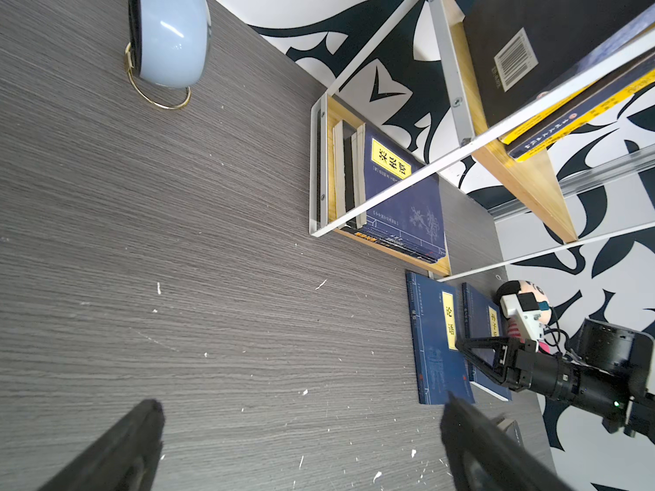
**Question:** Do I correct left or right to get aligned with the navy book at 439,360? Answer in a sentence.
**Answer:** The lateral correction needed for the navy book at 439,360 is to the right.

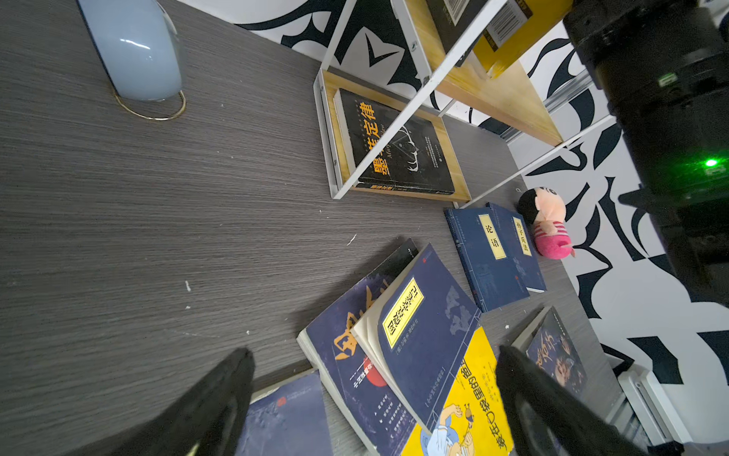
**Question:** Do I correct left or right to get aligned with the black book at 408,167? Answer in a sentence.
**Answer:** The lateral correction needed for the black book at 408,167 is to the right.

